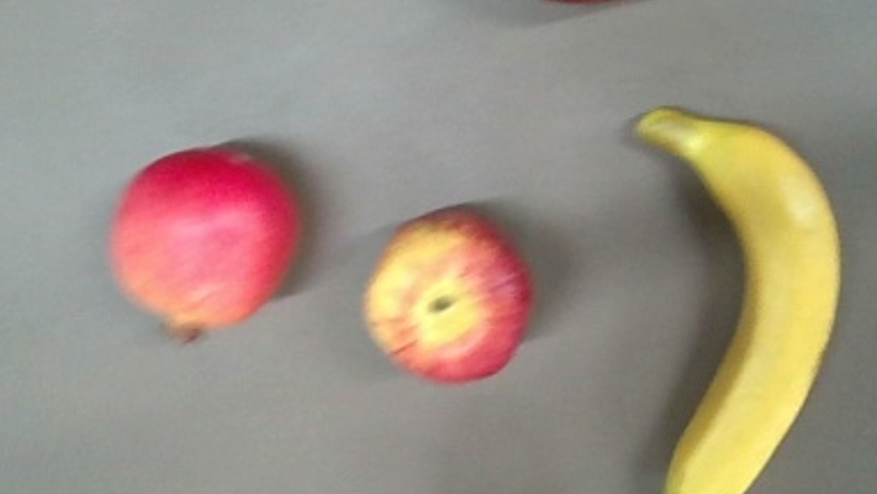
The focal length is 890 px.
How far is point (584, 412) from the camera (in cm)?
43.9
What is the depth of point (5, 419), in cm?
46.4
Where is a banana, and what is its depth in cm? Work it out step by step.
Location: (758, 180)
Opposite edges: (733, 122), (759, 474)
Span in pixels = sqrt((759 - 733)**2 + (474 - 122)**2) = 353 px
Real span ~ 15.9 cm
Distance from the camera = focal length * real span / span in pixels = 890 * 15.9 / 353 = 40.1 cm
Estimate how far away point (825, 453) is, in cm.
43.2
